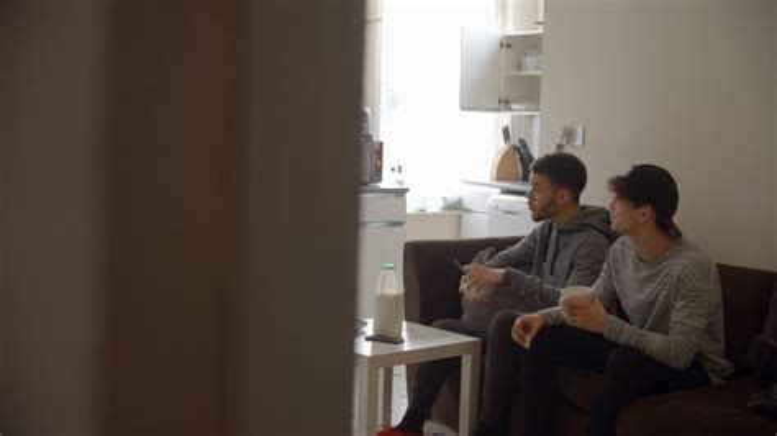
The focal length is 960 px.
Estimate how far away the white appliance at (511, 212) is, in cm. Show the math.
Opposite edges: (486, 223), (537, 223)
Physical size ≈ 24.6 cm
Size in the image = 537 - 486 = 51 px
Depth = focal length · physical size / size in the image = 960 · 24.6 / 51 = 463.1 cm
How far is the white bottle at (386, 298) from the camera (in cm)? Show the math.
Opposite edges: (392, 263), (387, 341)
Physical size ≈ 24.2 cm
Size in the image = √((392 - 387)² + (341 - 263)²) = 78 px
Depth = focal length · physical size / size in the image = 960 · 24.2 / 78 = 297.8 cm
